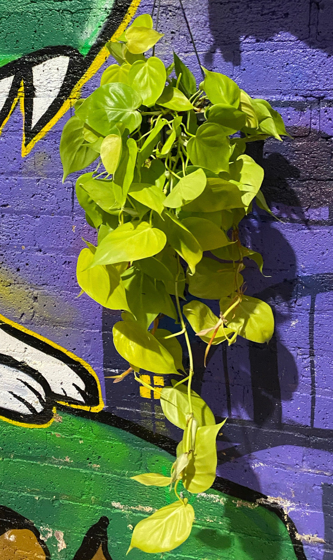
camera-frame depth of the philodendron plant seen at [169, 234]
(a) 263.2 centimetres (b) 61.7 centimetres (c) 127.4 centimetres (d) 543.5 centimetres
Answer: b
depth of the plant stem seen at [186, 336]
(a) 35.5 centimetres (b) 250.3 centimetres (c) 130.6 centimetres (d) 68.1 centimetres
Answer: d
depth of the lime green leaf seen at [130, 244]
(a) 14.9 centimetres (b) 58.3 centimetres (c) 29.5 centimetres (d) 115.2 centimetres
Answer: b
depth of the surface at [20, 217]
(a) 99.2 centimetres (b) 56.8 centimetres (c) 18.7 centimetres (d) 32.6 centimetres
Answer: a
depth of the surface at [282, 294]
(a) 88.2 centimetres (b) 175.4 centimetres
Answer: a
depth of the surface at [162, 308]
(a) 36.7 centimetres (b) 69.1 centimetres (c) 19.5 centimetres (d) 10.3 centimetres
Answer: b
